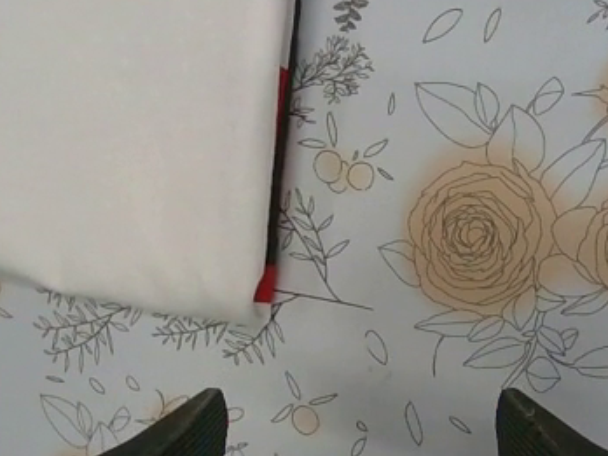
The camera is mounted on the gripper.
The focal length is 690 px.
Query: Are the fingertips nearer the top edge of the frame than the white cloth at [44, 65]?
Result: No.
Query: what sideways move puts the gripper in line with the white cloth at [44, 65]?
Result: Left: 9.8 centimetres.
